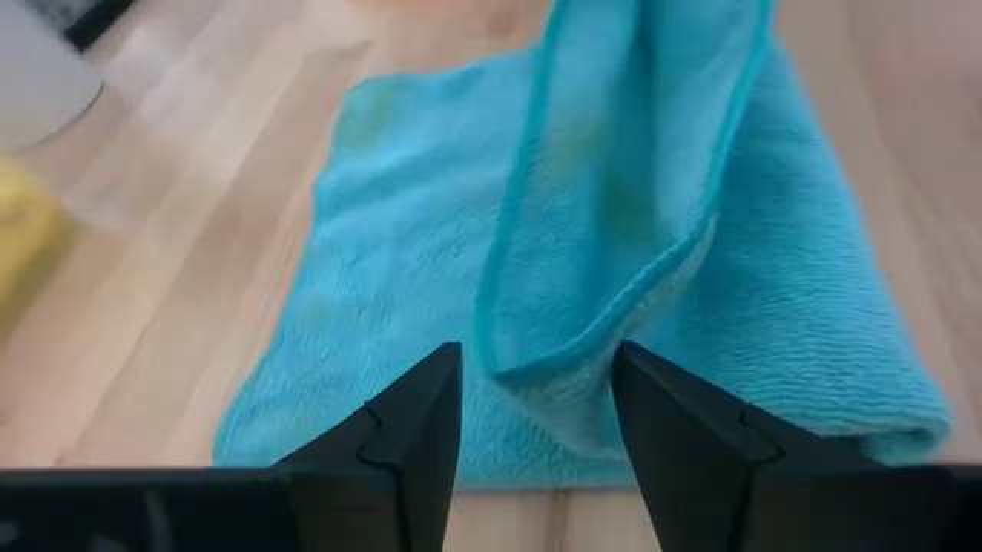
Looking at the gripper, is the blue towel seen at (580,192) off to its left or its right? Right
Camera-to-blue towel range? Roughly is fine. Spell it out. Sixteen centimetres
